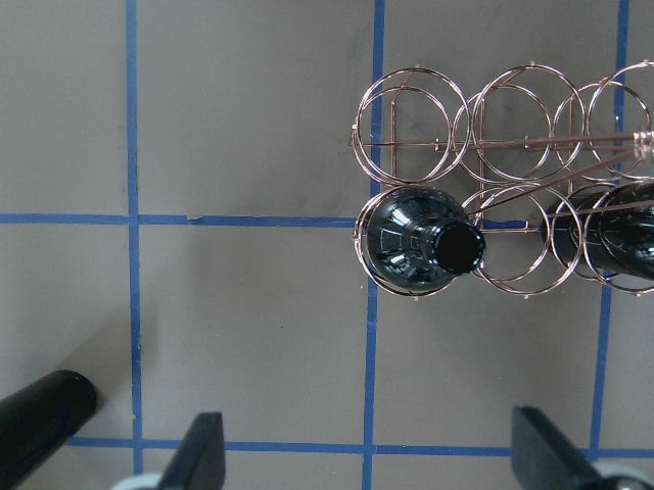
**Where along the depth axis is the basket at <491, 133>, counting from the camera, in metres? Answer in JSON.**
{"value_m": 0.471}

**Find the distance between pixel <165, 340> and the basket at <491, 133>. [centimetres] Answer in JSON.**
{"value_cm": 39.6}

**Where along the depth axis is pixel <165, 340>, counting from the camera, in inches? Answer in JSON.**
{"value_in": 19.4}

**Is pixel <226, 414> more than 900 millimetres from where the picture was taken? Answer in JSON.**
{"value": false}

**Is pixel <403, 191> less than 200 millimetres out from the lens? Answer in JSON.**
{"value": false}

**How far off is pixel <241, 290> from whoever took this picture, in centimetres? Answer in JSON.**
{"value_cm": 48.8}

